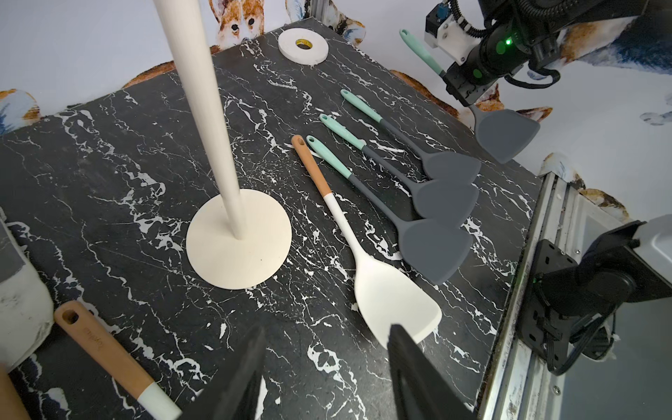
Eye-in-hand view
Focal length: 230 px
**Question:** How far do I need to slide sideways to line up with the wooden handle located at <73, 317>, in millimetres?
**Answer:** Left: 273 millimetres

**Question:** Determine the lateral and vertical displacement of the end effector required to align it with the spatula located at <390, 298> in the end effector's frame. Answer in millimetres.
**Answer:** Right: 82 millimetres / down: 155 millimetres

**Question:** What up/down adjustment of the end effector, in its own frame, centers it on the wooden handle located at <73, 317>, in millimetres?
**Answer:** Down: 126 millimetres

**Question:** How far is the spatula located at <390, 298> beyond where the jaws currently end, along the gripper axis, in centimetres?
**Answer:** 16 centimetres

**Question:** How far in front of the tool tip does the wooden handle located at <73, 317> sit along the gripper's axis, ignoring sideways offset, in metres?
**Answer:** 0.11 metres

